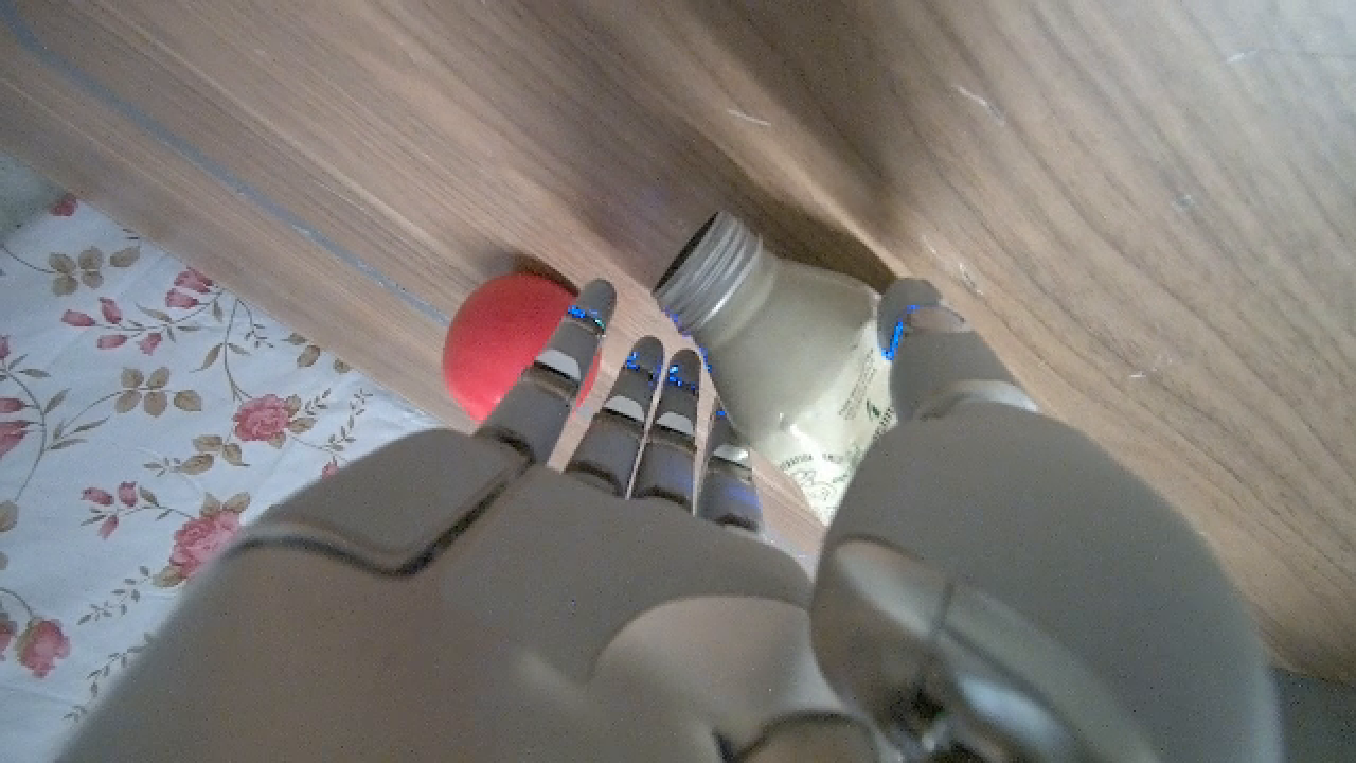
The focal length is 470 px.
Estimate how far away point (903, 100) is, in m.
0.124
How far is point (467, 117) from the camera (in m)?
0.187
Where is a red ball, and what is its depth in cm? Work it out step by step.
Location: (511, 314)
Opposite edges: (450, 392), (541, 277)
Apparent size = √((541 - 450)² + (392 - 277)²) = 147 px
True size ≈ 6.6 cm
Depth = focal length × true size / apparent size = 470 × 6.6 / 147 = 21.1 cm
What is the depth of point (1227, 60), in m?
0.096
